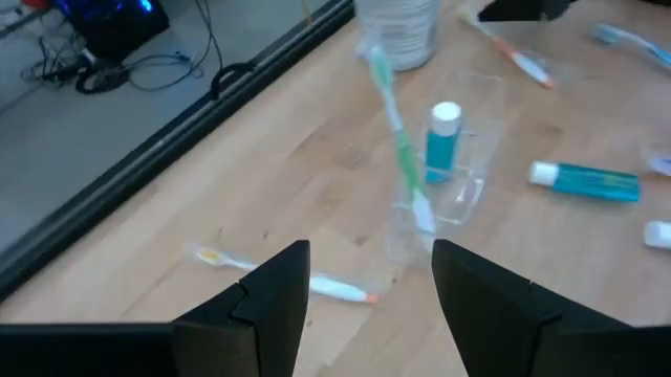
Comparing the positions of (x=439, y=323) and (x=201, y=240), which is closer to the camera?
(x=439, y=323)

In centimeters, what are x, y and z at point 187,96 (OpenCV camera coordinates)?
(-81.2, -51.0, 181.5)

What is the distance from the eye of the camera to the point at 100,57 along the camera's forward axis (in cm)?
204.3

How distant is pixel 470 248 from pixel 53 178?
1.991m

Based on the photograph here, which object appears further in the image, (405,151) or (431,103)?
(431,103)

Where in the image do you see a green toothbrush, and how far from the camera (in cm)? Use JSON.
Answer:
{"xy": [407, 161], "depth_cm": 27.1}

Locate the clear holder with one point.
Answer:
[468, 185]

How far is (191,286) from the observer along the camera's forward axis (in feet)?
1.090

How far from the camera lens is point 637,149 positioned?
1.152ft

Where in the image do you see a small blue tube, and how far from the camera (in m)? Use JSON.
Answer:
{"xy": [442, 138], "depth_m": 0.299}

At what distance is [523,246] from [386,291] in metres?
0.134

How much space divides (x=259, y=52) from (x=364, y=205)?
6.014 ft

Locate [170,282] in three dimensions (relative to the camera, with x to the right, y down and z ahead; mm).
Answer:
(-168, 91, 338)

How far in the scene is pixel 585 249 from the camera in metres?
0.304

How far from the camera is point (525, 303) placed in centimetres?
6.4

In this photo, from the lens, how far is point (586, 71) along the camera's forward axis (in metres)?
0.416

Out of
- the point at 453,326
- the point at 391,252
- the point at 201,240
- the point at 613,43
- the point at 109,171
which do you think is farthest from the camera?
the point at 109,171

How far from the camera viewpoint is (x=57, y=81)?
205.8 centimetres

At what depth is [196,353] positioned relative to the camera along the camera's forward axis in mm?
40

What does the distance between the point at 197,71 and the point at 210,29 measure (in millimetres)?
390
